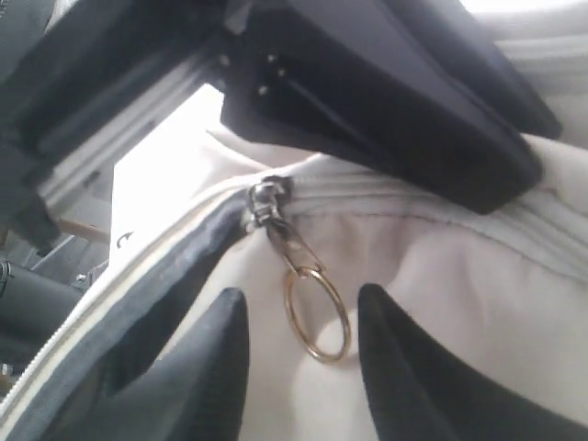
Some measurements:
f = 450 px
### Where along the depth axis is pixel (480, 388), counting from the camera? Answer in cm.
7.1 cm from the camera.

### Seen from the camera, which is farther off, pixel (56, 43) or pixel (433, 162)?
Pixel (433, 162), by depth.

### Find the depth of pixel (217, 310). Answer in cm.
Pixel (217, 310) sits about 10.3 cm away.

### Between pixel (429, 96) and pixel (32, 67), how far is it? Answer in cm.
Around 7.5 cm, point to point.

